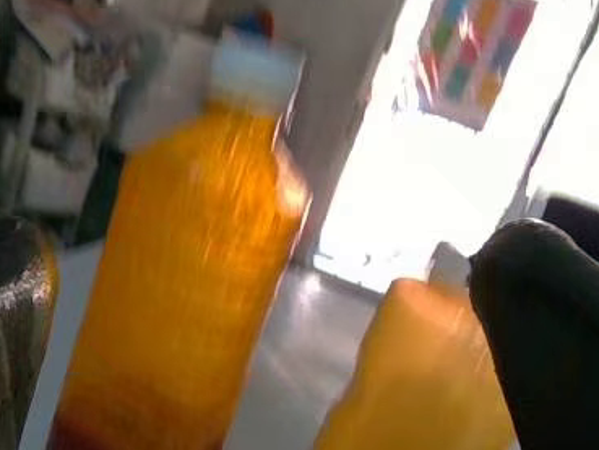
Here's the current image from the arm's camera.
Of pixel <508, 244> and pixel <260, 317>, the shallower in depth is pixel <508, 244>.
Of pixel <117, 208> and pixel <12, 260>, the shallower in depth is pixel <12, 260>.
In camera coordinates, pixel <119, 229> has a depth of 20.1 cm.
